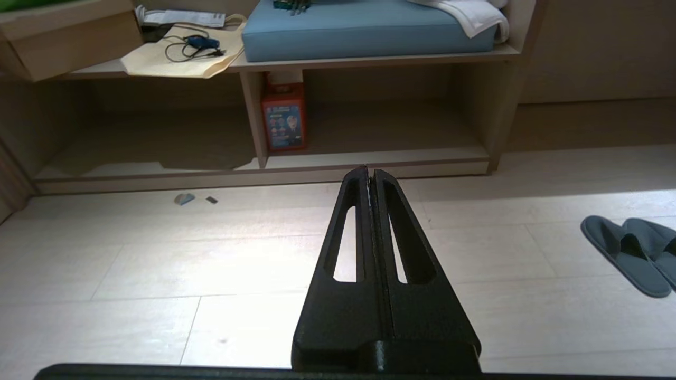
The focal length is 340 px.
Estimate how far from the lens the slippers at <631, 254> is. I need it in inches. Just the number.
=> 36.1
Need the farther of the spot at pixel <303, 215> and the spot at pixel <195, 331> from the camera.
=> spot at pixel <303, 215>
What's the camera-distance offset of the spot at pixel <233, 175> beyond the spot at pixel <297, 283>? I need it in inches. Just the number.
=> 11.3
